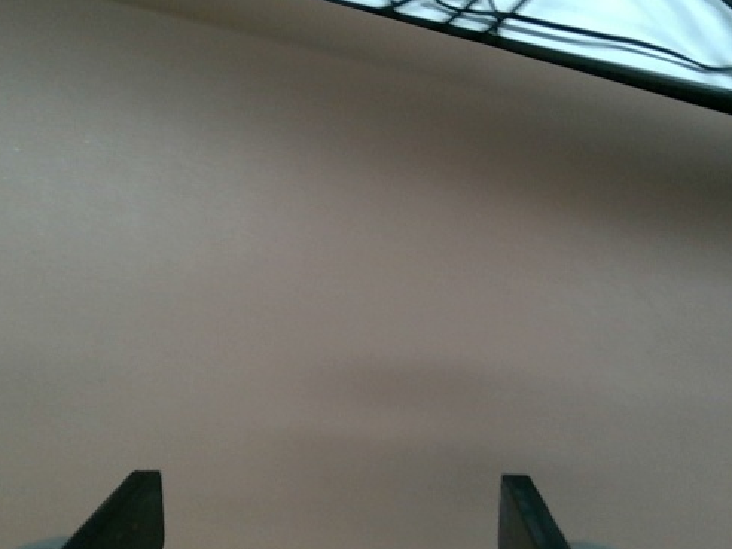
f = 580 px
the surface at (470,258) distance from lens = 46 cm
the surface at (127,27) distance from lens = 44 cm
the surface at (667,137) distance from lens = 49 cm
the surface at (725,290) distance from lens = 49 cm
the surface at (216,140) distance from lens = 44 cm
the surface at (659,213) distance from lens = 49 cm
